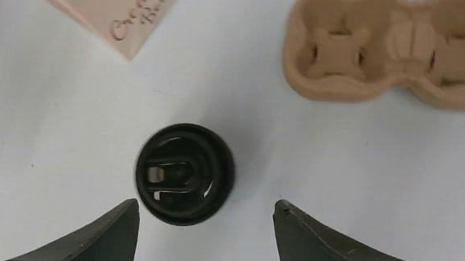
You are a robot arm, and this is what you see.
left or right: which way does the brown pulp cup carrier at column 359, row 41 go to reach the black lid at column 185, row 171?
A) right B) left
B

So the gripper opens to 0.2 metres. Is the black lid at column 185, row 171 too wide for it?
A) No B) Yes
A

